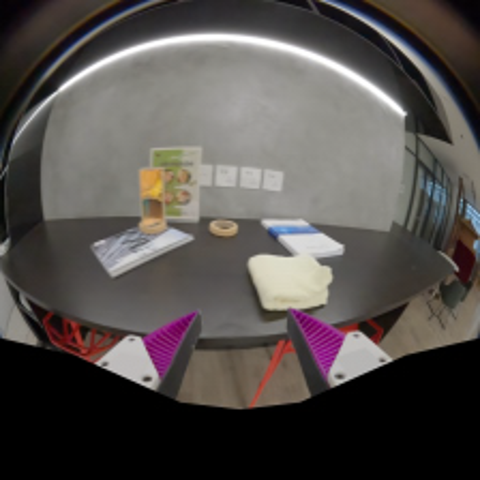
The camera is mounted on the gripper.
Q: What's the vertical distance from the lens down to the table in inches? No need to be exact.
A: approx. 11in
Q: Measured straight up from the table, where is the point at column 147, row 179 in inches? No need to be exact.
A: approx. 8in
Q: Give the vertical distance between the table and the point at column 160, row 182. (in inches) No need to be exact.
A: approx. 7in
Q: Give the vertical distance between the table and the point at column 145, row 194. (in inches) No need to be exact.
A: approx. 6in
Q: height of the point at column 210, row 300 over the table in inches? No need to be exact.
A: approx. 0in
